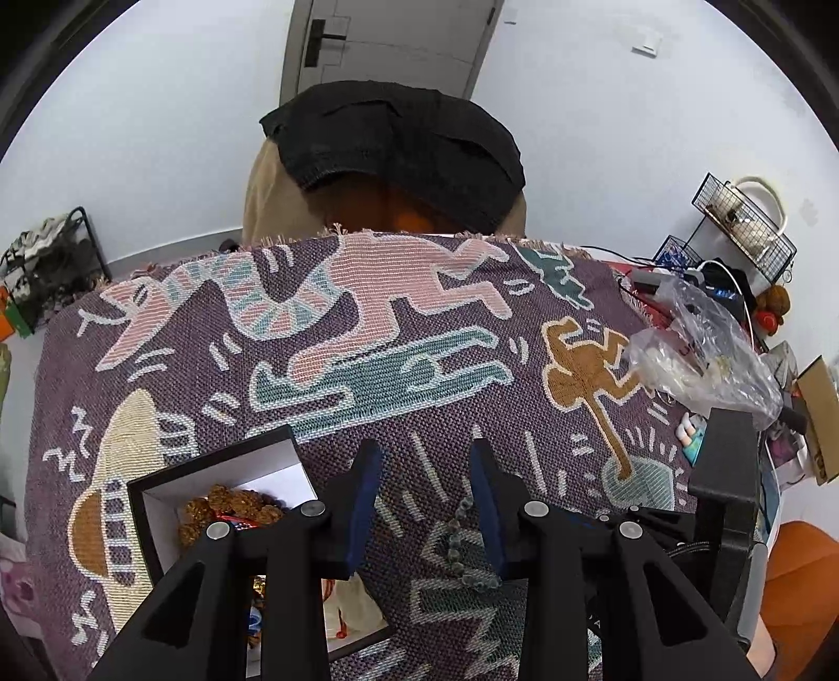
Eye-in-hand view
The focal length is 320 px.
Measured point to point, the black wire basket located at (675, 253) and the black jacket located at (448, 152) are 551 millimetres apart.
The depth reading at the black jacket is 467 millimetres.
